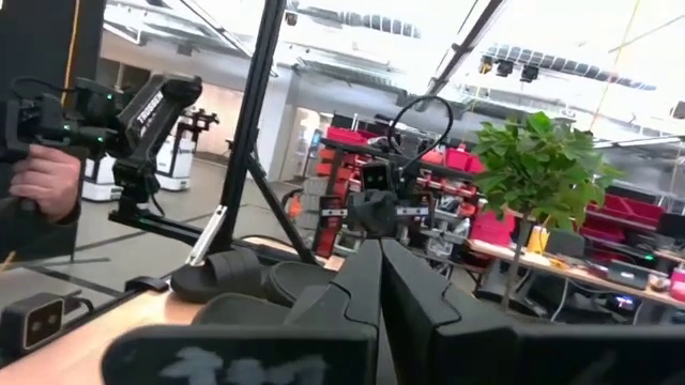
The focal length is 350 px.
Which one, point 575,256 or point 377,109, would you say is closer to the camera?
point 575,256

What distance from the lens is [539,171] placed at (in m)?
0.515

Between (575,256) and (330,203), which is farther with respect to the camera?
(575,256)

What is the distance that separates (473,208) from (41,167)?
206.9 cm

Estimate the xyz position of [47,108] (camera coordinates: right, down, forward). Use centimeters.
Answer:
(-47.9, -13.9, 55.3)

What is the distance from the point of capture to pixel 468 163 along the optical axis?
2.161 meters

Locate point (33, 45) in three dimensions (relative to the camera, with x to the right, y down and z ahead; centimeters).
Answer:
(-153.3, -73.5, 169.3)

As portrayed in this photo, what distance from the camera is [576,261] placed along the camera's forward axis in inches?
92.81

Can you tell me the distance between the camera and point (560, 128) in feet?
1.696

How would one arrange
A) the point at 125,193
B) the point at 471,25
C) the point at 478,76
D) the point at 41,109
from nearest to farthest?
the point at 41,109, the point at 125,193, the point at 471,25, the point at 478,76

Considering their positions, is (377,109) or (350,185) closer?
(350,185)

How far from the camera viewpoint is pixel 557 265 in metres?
2.148

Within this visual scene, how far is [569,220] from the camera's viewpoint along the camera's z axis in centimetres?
57.1

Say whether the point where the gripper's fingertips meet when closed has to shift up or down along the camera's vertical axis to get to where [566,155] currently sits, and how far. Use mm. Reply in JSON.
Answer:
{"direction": "up", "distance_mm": 73}

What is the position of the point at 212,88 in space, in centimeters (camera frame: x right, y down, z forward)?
(-168.7, -136.1, 442.0)

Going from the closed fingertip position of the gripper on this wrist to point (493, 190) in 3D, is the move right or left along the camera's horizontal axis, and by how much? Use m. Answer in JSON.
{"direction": "right", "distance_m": 0.236}

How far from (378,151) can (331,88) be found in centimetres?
236.0

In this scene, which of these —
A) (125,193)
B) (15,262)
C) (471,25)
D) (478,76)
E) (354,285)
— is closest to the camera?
(354,285)

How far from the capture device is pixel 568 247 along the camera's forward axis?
8.236 feet

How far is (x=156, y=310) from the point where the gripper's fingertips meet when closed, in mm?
500

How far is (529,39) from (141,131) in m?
3.835

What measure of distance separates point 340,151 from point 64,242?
186.3 cm

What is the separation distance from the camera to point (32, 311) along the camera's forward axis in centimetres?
35.5

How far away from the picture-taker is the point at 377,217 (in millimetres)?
507

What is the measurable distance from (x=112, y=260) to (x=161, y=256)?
32.1cm

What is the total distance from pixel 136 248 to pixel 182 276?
2366mm

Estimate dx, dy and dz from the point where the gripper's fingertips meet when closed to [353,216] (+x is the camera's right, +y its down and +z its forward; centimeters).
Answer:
(0.4, 1.5, 40.4)
